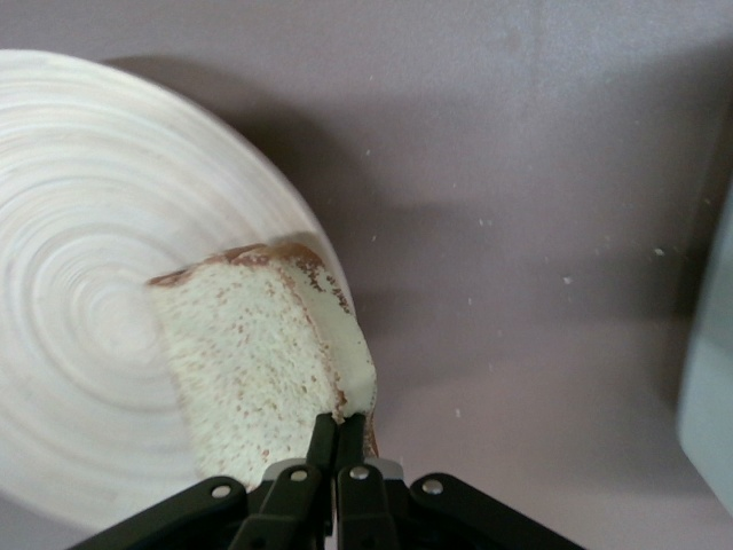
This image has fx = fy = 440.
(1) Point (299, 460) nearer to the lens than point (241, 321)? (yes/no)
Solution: yes
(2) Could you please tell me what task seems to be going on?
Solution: Handling sliced bread
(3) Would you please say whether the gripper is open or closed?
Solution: Closed, or nearly so
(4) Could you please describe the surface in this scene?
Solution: It is a plain, greyish surface with a few small crumbs scattered on it.
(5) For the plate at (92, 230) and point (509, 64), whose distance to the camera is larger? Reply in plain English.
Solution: The plate at (92, 230) is further.
